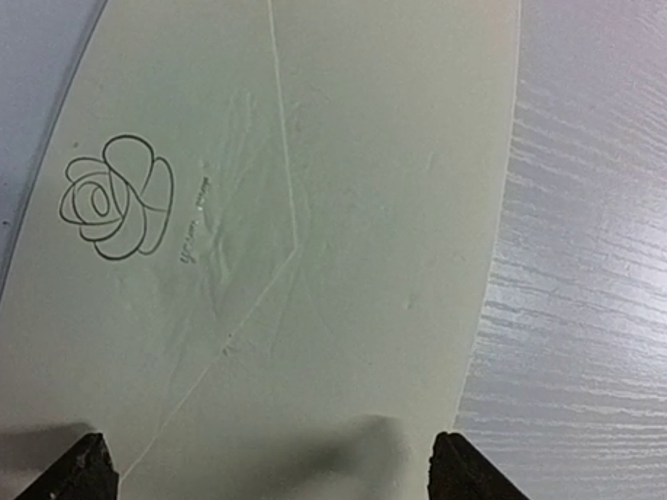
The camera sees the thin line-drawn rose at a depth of 10 centimetres.
